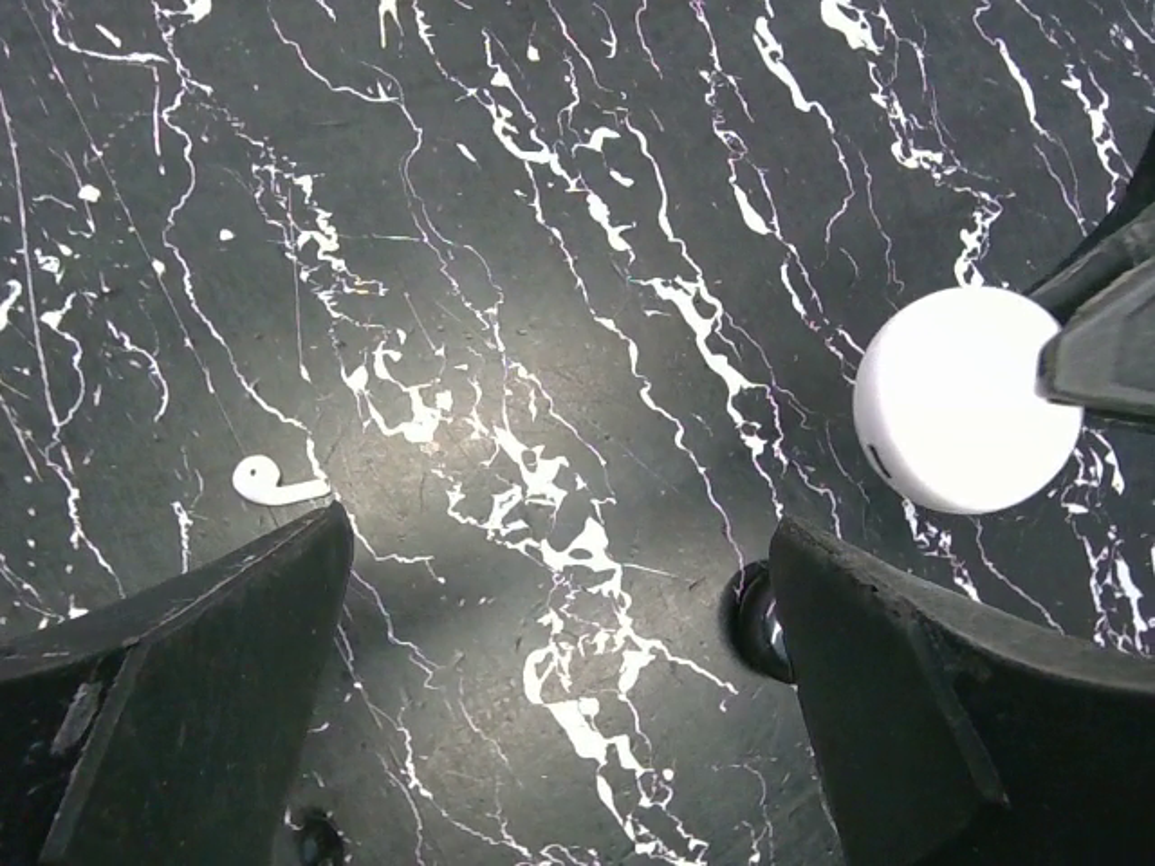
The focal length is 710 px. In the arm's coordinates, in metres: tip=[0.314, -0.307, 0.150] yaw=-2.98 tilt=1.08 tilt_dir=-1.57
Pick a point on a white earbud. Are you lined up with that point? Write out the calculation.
White earbud: pixel (258, 473)
Spot straight below the gripper: (465, 546)
Offset right in the image ~ -0.076 m
Offset up in the image ~ 0.025 m
Image right, in the arm's axes = (cos(yaw), sin(yaw)) = (cos(-2.98), sin(-2.98)) = (-0.987, -0.161)
Image up, in the arm's axes = (-sin(yaw), cos(yaw)) = (0.161, -0.987)
Move = offset right * image right + offset up * image up = -0.076 * (-0.987, -0.161) + 0.025 * (0.161, -0.987) = (0.079, -0.012) m
Target = tip + move = (0.314, -0.307) + (0.079, -0.012) = (0.393, -0.319) m
Distance to move = sqrt(0.079**2 + (-0.012)**2) = 0.080 m
Lined up (within 0.02 m)? 0.080 >= 0.02, so no
